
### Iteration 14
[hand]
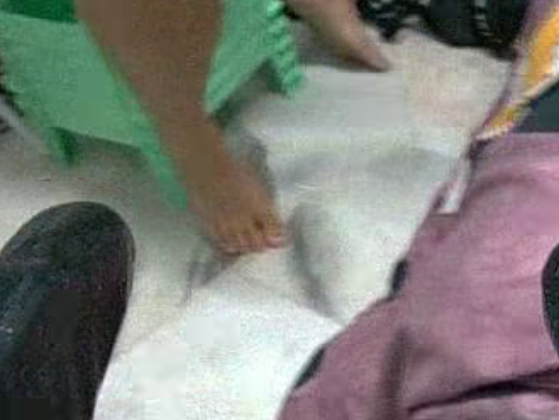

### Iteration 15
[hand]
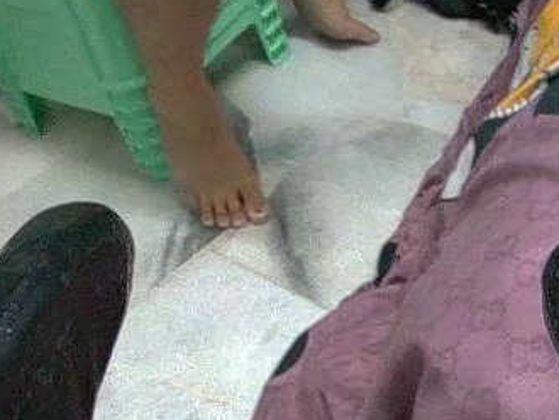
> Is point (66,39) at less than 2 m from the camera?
Yes.
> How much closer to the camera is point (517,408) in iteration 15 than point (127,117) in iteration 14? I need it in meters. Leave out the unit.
0.686
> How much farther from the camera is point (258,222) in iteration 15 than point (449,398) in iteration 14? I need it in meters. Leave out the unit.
0.578
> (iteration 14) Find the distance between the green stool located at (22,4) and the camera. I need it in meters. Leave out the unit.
0.900
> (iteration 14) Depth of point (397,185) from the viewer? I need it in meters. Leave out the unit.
0.904
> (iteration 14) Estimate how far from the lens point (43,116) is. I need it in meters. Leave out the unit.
1.012
